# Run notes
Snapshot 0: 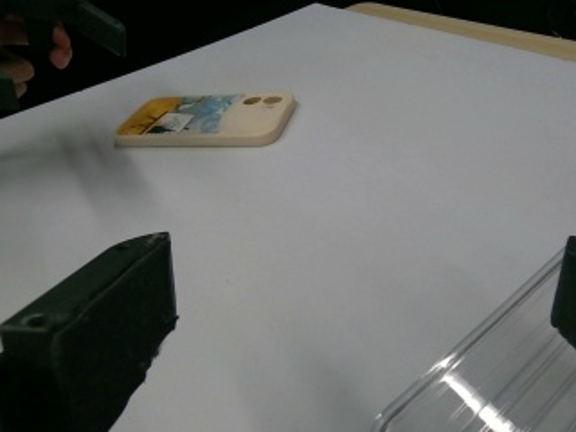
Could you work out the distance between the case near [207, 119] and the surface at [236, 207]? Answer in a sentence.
It comes to 13.0cm.
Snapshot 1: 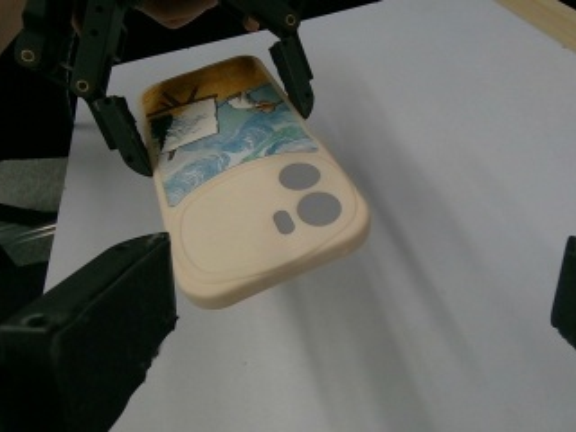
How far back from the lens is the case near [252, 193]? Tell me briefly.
Depth: 16.9cm.
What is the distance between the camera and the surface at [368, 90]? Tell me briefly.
37.8cm from the camera.
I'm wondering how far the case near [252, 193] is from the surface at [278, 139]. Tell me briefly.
3.4cm or so.
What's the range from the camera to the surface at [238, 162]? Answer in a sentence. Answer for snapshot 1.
The depth is 18.2cm.
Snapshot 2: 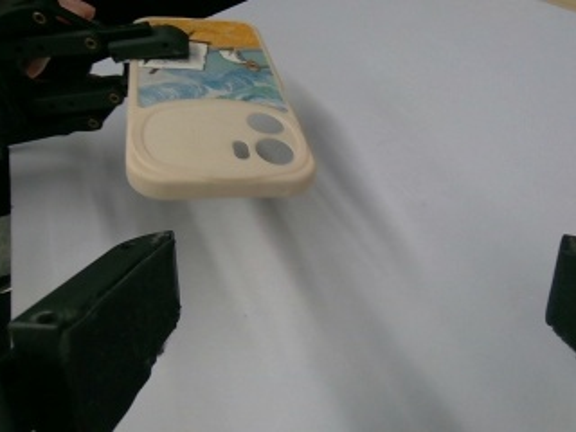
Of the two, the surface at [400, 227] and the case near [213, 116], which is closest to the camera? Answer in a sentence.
That would be the case near [213, 116].
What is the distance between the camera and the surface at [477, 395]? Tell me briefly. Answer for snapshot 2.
16.6cm or so.
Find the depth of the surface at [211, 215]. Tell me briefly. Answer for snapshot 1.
16.6cm from the camera.
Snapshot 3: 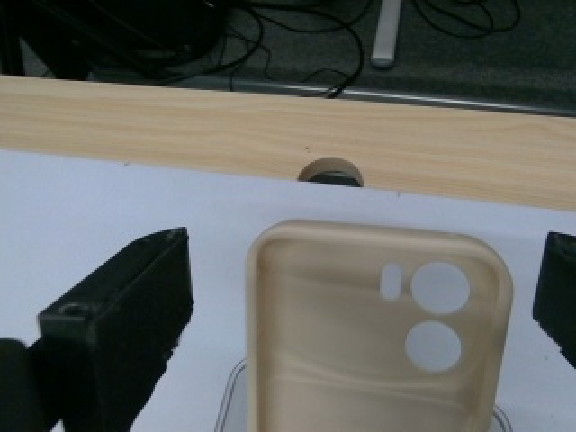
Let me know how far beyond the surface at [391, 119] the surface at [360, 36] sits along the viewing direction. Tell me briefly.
About 79.7cm further away.
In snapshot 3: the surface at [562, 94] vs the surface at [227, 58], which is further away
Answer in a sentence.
My answer is the surface at [227, 58].
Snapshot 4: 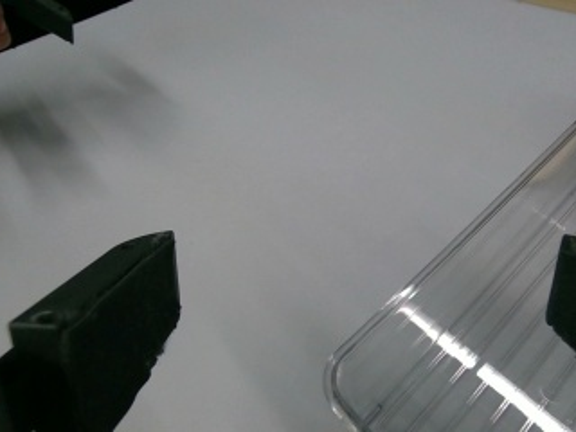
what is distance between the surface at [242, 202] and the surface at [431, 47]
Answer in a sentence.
I'd say 20.6cm.
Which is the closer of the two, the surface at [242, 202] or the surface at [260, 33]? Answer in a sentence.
The closer one is the surface at [242, 202].
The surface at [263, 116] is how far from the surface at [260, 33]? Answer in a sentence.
My estimate is 13.7cm.
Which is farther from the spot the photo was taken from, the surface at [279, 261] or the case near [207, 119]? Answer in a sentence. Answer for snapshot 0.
The case near [207, 119] is more distant.
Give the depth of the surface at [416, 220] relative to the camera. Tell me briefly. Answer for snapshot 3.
Depth: 23.4cm.
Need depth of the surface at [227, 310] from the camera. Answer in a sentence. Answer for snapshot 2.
That's 23.2cm.
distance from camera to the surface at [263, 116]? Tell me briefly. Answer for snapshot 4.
Looks like 30.4cm.
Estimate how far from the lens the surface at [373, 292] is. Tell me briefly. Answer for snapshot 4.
Roughly 19.2cm from the viewpoint.
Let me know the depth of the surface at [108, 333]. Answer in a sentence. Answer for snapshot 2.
It's roughly 6.8cm from the lens.
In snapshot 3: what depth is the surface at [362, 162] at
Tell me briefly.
Somewhere near 27.1cm.
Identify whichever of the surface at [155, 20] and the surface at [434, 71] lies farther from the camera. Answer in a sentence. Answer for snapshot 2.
The surface at [434, 71] is deeper.
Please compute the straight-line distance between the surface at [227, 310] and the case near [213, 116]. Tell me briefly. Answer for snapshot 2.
Somewhere around 11.1cm.
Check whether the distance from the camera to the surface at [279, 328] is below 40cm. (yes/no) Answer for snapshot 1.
Yes.
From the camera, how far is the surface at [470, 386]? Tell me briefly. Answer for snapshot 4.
Maybe 15.5cm.
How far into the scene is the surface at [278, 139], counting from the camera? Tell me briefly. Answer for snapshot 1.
Roughly 18.8cm from the viewpoint.
